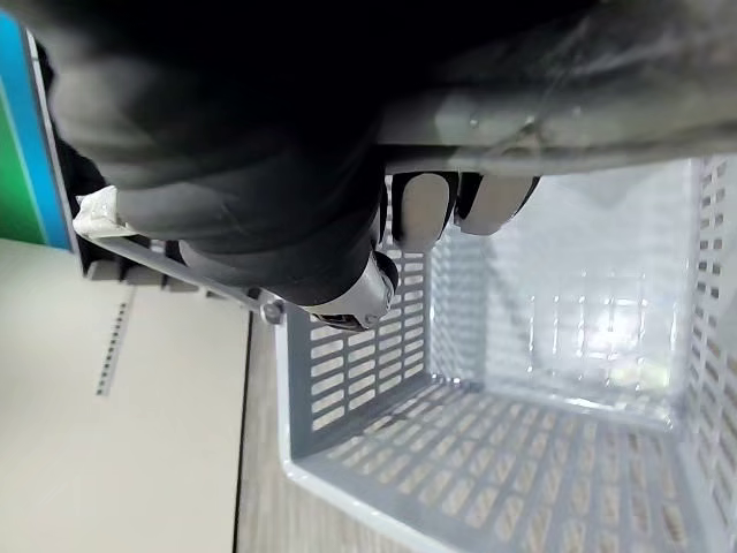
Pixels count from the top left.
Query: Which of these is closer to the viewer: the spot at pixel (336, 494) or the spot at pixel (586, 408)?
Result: The spot at pixel (336, 494).
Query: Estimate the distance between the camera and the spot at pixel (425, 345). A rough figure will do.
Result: 357 mm.
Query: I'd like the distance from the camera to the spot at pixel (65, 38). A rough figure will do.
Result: 39 mm.
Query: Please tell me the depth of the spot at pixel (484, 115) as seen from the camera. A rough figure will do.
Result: 63 mm.
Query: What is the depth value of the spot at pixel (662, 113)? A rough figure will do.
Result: 53 mm.
